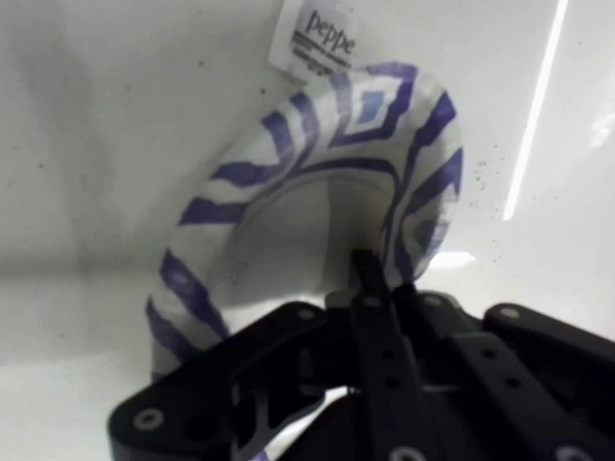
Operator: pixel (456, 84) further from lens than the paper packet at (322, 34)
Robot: yes
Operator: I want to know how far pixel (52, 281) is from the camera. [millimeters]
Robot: It's about 115 mm away.
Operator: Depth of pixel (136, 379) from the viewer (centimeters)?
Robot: About 13.6 cm from the camera.
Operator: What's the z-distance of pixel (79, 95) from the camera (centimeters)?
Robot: That's 10.8 cm.
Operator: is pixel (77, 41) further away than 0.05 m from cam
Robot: yes
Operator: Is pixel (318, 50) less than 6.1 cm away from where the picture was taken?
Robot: no
